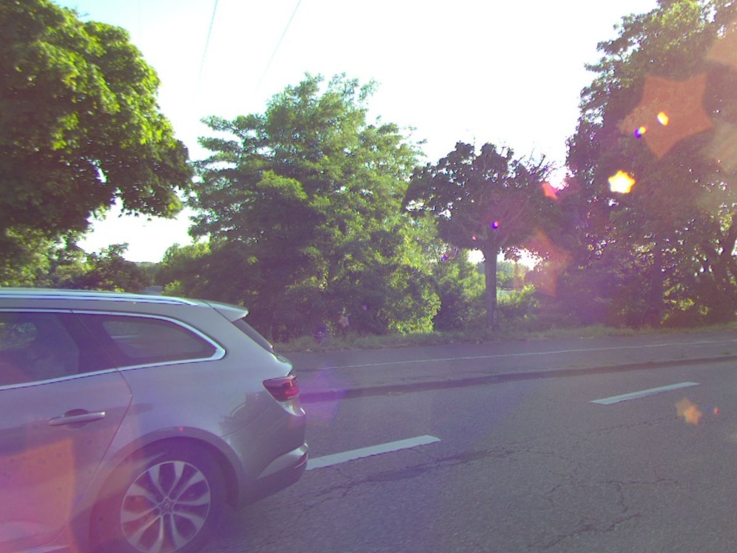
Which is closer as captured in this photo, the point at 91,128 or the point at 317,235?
the point at 91,128

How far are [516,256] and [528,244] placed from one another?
1.49 feet

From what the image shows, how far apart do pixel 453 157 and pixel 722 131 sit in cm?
917

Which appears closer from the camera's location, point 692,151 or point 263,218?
point 692,151

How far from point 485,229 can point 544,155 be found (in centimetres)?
222

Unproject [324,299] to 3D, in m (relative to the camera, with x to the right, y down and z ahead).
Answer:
(-1.84, 0.92, 25.93)

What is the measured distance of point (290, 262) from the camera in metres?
26.9

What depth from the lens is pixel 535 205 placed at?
14673mm

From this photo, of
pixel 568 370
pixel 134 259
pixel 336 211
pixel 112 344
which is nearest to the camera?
pixel 112 344

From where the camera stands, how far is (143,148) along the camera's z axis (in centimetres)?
978

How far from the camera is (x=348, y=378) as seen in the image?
866 cm

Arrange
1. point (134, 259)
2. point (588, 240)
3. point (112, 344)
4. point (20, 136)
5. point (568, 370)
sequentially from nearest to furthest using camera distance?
point (112, 344) < point (20, 136) < point (568, 370) < point (134, 259) < point (588, 240)

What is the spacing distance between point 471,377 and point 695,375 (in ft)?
13.2

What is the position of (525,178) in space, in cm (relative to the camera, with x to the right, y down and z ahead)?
(369, -221, 1433)

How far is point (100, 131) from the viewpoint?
1004 cm

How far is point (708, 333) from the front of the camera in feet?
53.3

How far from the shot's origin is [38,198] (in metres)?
9.18

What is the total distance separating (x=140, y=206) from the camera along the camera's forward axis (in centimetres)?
1119

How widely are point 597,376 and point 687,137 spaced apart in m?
13.5

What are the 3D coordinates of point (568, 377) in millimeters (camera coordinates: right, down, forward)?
(3217, 1571, 9776)

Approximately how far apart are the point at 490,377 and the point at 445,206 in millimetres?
8984

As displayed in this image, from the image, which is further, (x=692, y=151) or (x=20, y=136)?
(x=692, y=151)

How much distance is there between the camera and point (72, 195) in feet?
32.2
